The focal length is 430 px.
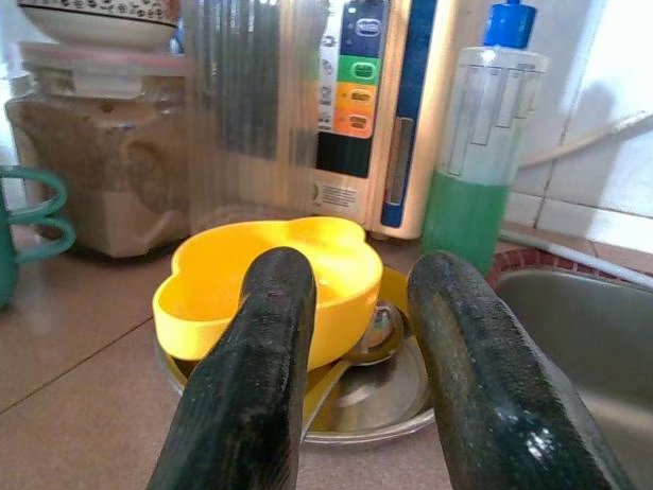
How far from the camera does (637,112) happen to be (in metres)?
0.41

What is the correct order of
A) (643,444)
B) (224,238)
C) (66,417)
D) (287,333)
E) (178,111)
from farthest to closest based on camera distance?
1. (643,444)
2. (178,111)
3. (224,238)
4. (66,417)
5. (287,333)

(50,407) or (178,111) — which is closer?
(50,407)

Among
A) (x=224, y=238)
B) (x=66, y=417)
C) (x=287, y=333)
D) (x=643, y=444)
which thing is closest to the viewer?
(x=287, y=333)

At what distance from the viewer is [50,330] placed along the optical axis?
0.24m

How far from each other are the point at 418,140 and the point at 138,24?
0.673 ft

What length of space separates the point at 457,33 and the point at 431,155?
0.281ft

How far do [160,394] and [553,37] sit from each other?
46.1 centimetres

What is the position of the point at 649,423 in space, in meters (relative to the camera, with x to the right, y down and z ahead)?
(0.314, 0.174, 0.407)

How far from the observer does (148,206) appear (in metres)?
0.30

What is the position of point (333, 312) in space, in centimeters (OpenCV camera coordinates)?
(0.3, 3.0, 18.9)

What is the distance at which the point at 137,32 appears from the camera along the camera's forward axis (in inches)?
10.69

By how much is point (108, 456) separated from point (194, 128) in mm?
202

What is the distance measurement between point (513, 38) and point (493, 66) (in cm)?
2.5

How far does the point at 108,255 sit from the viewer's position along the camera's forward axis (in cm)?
30.5

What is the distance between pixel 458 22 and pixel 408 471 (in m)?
0.28

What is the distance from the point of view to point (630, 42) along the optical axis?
394 millimetres

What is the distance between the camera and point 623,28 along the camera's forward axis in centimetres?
39.2

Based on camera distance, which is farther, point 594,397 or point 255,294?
point 594,397

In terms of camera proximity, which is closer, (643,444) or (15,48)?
(15,48)

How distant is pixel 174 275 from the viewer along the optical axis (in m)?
0.20

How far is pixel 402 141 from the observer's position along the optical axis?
1.077 feet

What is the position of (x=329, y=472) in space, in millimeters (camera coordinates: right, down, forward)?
(1, 94, 175)
